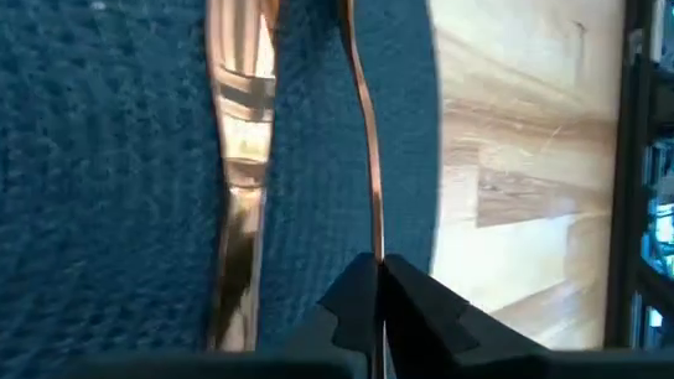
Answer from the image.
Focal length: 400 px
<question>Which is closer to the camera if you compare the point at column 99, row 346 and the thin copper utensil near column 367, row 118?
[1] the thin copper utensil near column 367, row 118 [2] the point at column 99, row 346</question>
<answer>2</answer>
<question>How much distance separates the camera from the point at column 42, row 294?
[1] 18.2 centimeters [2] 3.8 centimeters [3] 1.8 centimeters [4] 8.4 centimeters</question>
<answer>4</answer>
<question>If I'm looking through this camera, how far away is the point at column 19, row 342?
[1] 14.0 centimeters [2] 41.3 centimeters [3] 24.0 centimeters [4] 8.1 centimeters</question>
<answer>4</answer>
